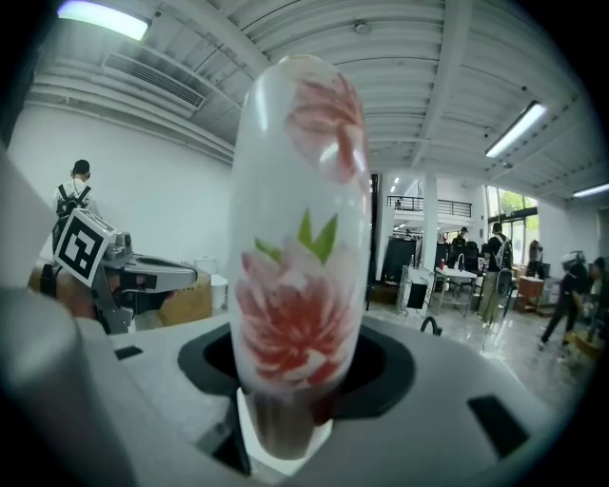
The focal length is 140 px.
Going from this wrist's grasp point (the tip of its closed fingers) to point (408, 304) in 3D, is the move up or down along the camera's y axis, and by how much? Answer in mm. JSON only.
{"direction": "down", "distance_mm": 1020}

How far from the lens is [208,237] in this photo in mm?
2433

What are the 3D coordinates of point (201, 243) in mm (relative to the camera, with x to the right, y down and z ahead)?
(-1874, 21, 2306)

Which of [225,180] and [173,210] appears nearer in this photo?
[173,210]

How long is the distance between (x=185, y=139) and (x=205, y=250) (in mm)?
1924

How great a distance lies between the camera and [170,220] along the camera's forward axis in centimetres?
177.2

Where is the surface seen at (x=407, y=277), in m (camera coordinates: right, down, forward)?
(1.759, 0.585, 2.104)

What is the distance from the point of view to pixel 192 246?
215.4 cm

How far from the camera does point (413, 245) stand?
2629 millimetres

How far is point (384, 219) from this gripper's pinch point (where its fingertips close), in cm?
334.5

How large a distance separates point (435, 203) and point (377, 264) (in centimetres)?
177.0

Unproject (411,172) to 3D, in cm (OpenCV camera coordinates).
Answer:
(218.5, -142.9, 236.0)

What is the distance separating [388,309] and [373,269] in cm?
87.9

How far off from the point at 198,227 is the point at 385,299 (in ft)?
12.651

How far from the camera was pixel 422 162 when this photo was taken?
7.383ft

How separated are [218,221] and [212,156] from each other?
1274mm

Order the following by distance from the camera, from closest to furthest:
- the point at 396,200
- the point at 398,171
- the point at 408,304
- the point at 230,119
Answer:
1. the point at 230,119
2. the point at 408,304
3. the point at 398,171
4. the point at 396,200

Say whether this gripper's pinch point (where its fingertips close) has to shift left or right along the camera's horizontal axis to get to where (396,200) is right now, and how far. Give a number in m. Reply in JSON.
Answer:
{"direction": "right", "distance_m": 5.337}

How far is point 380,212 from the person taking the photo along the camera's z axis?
10.406 ft

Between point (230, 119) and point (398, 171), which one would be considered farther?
point (398, 171)

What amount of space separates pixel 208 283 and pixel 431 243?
3.771 meters

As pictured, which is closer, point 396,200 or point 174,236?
point 174,236

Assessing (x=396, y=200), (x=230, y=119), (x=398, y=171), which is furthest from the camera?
(x=396, y=200)

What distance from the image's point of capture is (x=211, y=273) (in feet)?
7.417

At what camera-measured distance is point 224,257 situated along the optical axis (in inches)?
108.90

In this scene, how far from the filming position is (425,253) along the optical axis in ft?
7.586

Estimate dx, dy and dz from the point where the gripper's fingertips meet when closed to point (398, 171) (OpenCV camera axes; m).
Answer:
(1.949, -1.522, 2.379)
